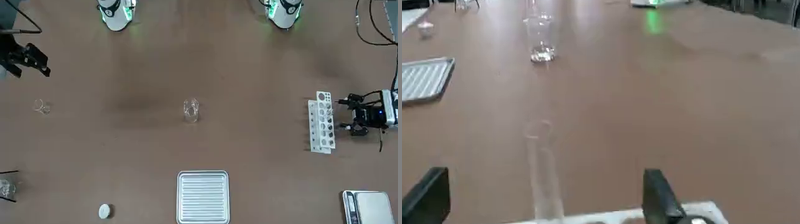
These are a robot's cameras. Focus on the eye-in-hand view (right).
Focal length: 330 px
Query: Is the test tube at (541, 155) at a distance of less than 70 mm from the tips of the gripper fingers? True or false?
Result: true
